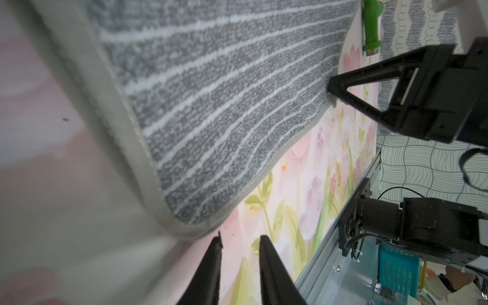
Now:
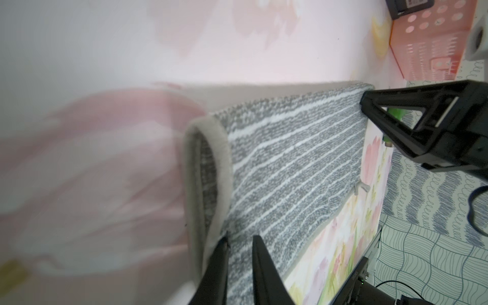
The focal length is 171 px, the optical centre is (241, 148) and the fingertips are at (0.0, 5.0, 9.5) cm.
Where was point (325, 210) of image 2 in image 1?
[299, 119]
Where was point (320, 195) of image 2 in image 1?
[289, 100]
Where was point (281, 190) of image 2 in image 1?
[229, 83]
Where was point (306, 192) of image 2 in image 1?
[266, 94]
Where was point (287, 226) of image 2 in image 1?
[250, 131]
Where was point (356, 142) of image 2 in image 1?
[324, 46]
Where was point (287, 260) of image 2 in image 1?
[255, 169]
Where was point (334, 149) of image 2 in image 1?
[292, 47]
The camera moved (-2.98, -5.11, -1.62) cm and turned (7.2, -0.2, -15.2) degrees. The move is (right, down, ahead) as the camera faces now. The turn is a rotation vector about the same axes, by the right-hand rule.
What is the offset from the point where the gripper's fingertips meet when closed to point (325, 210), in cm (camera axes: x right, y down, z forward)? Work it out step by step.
In image 1: (299, 119)
Lens distortion: small, but non-square pixels can throw off triangulation
Depth by eye: about 18.8 cm
Right of the camera: about 9.3 cm
Down from the camera: about 6.4 cm
Offset = (right, down, depth) - fingertips = (9.3, 6.4, 18.8) - (0.0, 5.0, 9.5) = (9.3, 1.4, 9.3) cm
Is that point where the fingertips would close? no
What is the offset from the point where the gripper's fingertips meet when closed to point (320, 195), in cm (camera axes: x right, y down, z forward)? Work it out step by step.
In image 1: (289, 100)
Lens distortion: small, but non-square pixels can throw off triangulation
Depth by eye: about 16.9 cm
Right of the camera: about 7.9 cm
Down from the camera: about 4.3 cm
Offset = (right, down, depth) - fingertips = (7.9, 4.3, 16.9) - (0.0, 5.0, 9.5) = (7.9, -0.7, 7.4) cm
Is that point where the fingertips would close? no
